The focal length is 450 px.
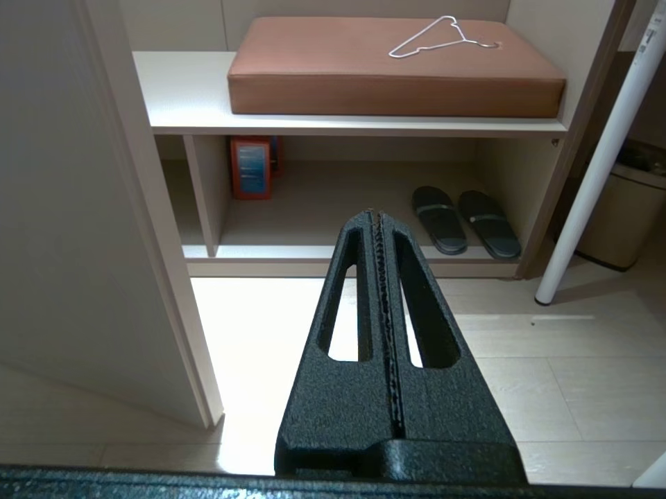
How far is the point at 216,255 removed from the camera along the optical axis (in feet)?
3.868

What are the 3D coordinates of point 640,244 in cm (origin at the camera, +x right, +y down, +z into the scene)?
(81.6, -1.4, 119.3)

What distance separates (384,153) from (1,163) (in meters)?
1.152

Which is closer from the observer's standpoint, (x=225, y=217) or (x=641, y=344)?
(x=641, y=344)

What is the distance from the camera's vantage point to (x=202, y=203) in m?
1.077

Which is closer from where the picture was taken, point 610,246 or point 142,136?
point 142,136

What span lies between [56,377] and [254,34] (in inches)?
35.53

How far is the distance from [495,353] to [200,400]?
648 mm

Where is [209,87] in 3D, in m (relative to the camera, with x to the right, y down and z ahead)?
(-0.303, -0.393, 1.081)

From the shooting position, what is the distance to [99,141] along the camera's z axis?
1.580ft

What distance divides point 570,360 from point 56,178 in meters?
1.046

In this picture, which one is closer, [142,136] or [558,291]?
[142,136]

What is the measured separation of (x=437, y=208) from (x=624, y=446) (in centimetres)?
71.5

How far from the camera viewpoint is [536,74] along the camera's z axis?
3.069 ft

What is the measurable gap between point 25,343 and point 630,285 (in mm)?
1439

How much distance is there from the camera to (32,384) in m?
0.938

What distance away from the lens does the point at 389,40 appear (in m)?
1.068

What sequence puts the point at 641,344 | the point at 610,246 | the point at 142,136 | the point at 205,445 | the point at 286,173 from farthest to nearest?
the point at 286,173 → the point at 610,246 → the point at 641,344 → the point at 205,445 → the point at 142,136

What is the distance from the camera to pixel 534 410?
91.7 cm

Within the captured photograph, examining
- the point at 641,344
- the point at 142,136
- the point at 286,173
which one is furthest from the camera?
the point at 286,173

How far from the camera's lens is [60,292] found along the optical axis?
0.707 m

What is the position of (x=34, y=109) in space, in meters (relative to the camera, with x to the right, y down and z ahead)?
(-0.327, -0.154, 0.483)

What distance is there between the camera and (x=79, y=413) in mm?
890
